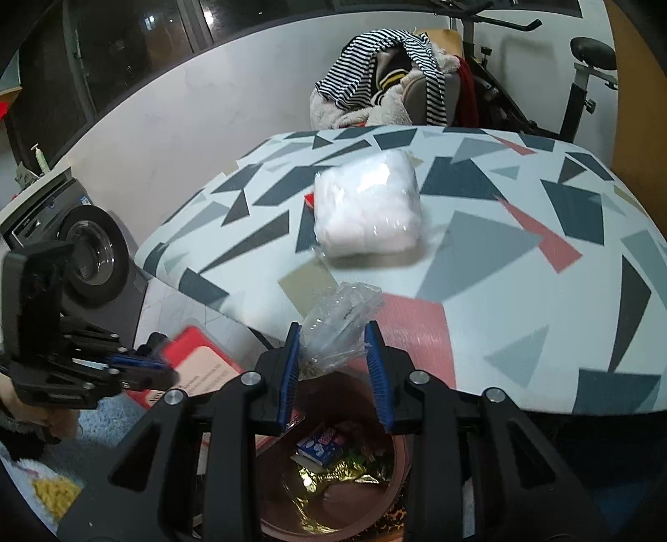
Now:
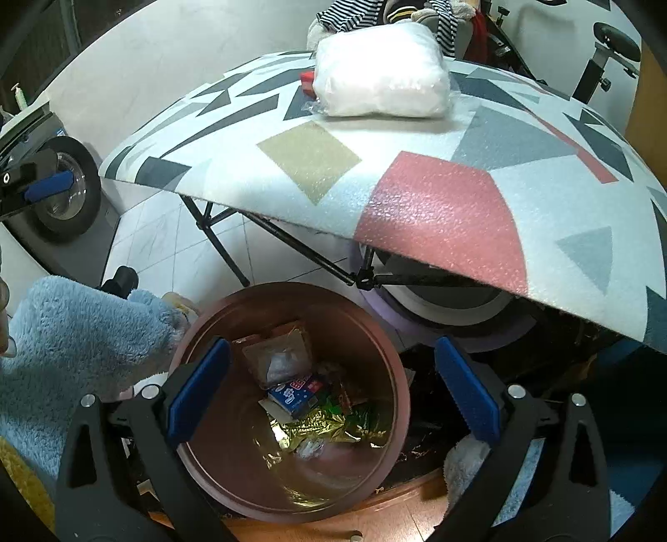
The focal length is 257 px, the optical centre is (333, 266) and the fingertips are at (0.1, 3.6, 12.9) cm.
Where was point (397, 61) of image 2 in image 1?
[376, 209]
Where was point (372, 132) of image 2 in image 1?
[361, 270]
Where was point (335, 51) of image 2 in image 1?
[328, 198]
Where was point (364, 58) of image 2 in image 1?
[351, 209]
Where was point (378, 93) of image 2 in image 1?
[363, 241]
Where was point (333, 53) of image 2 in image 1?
[327, 201]
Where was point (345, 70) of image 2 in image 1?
[337, 222]
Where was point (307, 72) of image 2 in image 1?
[310, 195]
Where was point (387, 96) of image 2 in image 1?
[370, 243]
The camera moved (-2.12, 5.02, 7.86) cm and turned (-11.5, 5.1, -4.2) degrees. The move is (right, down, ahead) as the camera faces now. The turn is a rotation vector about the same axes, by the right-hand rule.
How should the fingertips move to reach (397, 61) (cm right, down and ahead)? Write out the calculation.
In image 1: (376, 209)
Lens distortion: too large to triangulate
Estimated depth ≈ 12.9 cm
Right of the camera ≈ 4.4 cm
Down from the camera ≈ -14.0 cm
From the fingertips = (right, down, depth) - fingertips = (4.4, -14.0, 12.9) - (0.1, 3.6, 12.9) = (4.3, -17.6, 0.0) cm
Between the fingers? no
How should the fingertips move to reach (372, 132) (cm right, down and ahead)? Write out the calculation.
In image 1: (361, 270)
Lens distortion: too large to triangulate
Estimated depth ≈ 15.9 cm
Right of the camera ≈ 2.7 cm
Down from the camera ≈ -9.3 cm
From the fingertips = (right, down, depth) - fingertips = (2.7, -9.3, 15.9) - (0.1, 3.6, 12.9) = (2.6, -12.9, 3.0) cm
Between the fingers? no
